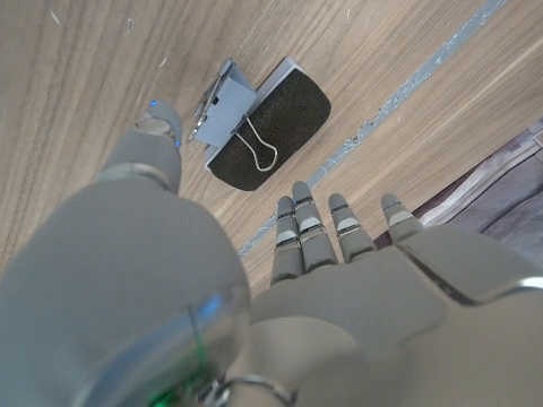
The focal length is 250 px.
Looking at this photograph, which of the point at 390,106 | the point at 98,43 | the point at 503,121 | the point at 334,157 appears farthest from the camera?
the point at 503,121

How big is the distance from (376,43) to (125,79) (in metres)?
0.193

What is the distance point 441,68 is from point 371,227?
0.912 feet

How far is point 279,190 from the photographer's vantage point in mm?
310

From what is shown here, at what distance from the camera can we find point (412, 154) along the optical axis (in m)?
0.329

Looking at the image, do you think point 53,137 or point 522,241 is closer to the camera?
point 53,137

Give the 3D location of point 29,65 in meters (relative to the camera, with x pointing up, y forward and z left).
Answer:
(0.075, 0.169, 0.140)

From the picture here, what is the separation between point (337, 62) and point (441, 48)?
0.108m

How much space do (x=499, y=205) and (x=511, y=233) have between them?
4.6cm

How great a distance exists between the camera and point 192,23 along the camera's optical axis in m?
0.170

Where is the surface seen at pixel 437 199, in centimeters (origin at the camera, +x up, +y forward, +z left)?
(0.7, 44.6, -31.8)

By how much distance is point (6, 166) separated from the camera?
0.690ft

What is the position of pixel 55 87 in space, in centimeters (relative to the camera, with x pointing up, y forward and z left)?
(6.8, 18.0, 13.5)

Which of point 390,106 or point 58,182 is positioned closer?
point 58,182

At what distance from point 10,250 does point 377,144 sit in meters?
0.390

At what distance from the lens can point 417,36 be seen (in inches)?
8.28

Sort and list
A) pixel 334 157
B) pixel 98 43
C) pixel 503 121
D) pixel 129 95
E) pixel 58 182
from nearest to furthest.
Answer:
pixel 98 43 < pixel 129 95 < pixel 58 182 < pixel 334 157 < pixel 503 121

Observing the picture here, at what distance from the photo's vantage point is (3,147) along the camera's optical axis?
0.200m

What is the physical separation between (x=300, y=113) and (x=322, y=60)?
0.047 metres

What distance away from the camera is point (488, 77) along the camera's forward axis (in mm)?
264

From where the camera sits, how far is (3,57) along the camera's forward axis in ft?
0.539

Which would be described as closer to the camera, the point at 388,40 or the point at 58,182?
the point at 388,40

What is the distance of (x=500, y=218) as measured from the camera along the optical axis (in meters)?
0.382
